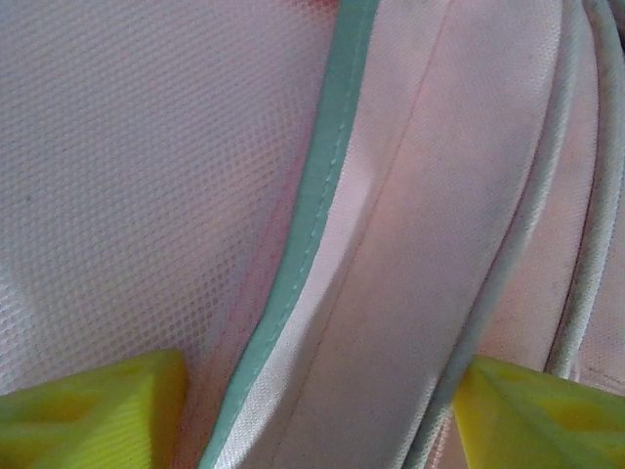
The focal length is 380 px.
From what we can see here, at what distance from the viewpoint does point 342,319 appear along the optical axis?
9.9 cm

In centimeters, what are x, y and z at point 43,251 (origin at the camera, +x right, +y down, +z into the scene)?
(-6.0, 0.4, 8.3)

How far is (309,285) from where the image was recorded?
91 mm

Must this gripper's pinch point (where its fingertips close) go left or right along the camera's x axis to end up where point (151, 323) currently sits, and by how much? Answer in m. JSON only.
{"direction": "left", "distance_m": 0.037}

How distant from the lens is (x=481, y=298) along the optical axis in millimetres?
96

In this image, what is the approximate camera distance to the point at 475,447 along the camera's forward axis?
81 mm

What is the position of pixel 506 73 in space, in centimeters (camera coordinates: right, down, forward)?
(5.4, -4.4, 10.5)

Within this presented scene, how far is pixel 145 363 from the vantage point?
81 millimetres

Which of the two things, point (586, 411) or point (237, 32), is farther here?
point (237, 32)

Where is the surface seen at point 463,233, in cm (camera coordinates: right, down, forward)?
(4.0, 0.0, 10.0)

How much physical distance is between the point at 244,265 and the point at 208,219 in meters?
0.013

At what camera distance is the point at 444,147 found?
4.10 inches

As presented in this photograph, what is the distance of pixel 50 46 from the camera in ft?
0.284

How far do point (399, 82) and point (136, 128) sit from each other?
2.63 inches

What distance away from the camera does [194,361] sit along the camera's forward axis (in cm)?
8.5

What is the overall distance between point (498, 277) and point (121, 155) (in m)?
0.097

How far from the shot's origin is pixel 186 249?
0.087 metres

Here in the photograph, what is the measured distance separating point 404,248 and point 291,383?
4.5 centimetres

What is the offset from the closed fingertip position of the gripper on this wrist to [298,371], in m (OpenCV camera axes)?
(-0.005, 0.000, 0.000)

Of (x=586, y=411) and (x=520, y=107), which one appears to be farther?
(x=520, y=107)

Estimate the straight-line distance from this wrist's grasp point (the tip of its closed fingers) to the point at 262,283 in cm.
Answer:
2.7

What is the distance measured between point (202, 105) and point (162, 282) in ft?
0.141

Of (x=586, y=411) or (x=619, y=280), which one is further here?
(x=619, y=280)

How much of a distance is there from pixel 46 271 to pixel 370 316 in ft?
0.252
